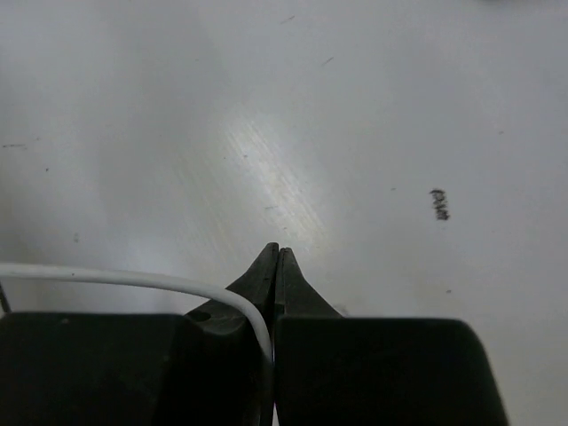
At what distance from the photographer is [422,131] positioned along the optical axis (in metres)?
0.324

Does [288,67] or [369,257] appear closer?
[369,257]

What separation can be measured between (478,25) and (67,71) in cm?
42.8

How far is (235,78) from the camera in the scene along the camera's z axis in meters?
0.351

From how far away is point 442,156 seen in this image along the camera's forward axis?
12.52 inches

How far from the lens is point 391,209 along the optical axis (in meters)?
0.312

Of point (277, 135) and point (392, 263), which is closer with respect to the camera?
point (392, 263)

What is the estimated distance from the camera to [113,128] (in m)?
0.351

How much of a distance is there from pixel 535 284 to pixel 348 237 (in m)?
0.161

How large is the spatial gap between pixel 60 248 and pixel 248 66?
0.255 m

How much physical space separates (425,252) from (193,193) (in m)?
0.218

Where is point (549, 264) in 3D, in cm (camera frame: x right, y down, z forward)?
(21.8, 4.6, 29.1)

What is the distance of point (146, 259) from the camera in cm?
32.1

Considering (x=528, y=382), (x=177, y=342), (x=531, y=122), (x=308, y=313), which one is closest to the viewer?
(x=177, y=342)

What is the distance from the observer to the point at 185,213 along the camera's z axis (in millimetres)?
326

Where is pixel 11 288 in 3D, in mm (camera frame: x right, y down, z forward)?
(-265, 74, 326)

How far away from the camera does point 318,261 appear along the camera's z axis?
308 mm

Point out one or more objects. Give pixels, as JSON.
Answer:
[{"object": "white cable", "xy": [133, 279]}]
